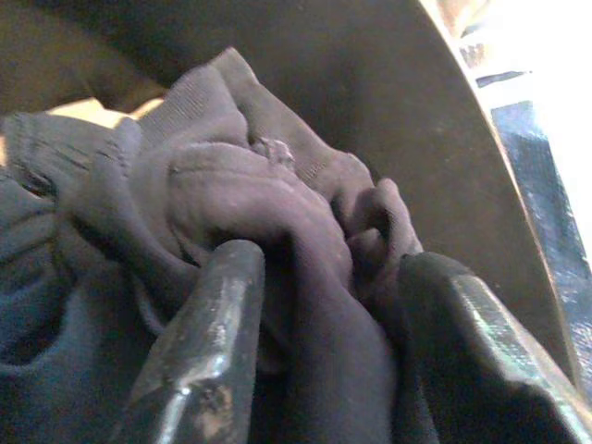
1. Is the gap between the camera and the spot at pixel (293, 335) smaller than 7.5 centimetres?
No
2. Where along the depth axis is the dark cloth @ (268, 214), counting from the camera?
10.1 centimetres
3. Let me know whether the spot at pixel (58, 376) is farther from the camera than 4.9 centimetres.
Yes
4. Give me the range from the camera to the spot at pixel (265, 239).
10.2 centimetres
5. Can you tell me which is farther away, the spot at pixel (58, 404) or the spot at pixel (80, 141)?
The spot at pixel (80, 141)
6. depth from camera for the spot at pixel (30, 387)
8.3 centimetres
7. Distance between the spot at pixel (30, 387) and the dark cloth @ (268, 214) please
6.7 centimetres
